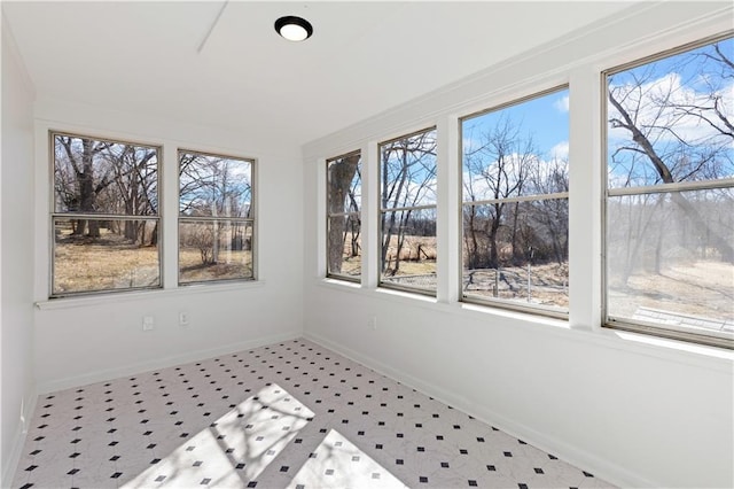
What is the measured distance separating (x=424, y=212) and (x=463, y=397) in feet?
5.38

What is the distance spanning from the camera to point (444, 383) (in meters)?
3.05

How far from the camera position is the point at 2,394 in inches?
79.0

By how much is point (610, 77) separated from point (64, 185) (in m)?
4.52

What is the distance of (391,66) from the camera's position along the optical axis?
259 centimetres

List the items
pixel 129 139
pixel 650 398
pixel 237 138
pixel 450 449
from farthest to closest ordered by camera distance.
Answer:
pixel 237 138 > pixel 129 139 > pixel 450 449 > pixel 650 398

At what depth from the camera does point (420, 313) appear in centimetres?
327

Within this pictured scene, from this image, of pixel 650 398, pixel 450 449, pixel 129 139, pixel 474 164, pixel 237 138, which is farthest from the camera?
pixel 237 138

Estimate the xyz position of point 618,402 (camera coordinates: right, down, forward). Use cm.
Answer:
(144, 90, 205)

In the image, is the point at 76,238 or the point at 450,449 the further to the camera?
the point at 76,238

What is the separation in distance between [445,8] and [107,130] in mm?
3342

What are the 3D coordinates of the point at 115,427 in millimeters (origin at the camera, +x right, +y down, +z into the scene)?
(-1840, 1337, 2615)

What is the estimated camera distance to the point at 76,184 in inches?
135

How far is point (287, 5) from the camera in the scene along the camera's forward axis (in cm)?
192

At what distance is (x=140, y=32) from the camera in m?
2.20

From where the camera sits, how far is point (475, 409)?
2787mm

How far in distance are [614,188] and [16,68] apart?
395 centimetres

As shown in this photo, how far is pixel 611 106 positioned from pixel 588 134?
0.74 ft

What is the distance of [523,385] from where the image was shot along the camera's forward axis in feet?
8.19

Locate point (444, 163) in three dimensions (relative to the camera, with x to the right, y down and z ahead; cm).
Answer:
(66, -69, 305)

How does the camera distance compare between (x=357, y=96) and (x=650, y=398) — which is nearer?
(x=650, y=398)

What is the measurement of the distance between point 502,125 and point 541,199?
0.69m

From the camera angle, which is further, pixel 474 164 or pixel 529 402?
pixel 474 164
